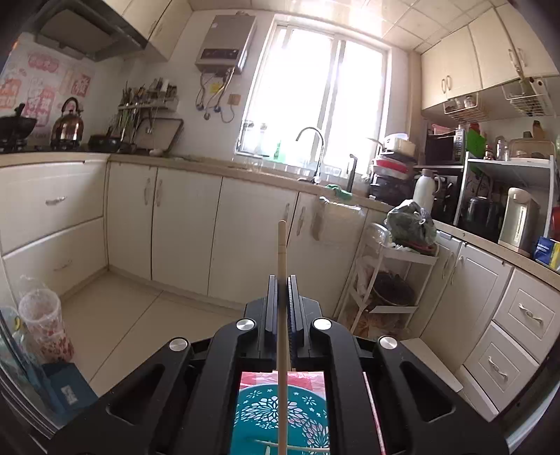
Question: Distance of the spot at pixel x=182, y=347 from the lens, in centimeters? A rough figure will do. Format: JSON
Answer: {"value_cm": 6}

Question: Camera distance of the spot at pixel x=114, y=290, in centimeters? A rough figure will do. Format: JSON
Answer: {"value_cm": 98}

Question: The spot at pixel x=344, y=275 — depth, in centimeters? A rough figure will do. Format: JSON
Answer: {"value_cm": 112}

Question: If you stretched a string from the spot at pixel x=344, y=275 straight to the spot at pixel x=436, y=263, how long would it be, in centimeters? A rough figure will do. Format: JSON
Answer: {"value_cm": 51}

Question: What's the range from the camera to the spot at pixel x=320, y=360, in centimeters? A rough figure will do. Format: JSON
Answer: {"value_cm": 6}

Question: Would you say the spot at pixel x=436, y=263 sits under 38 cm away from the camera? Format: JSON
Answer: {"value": false}

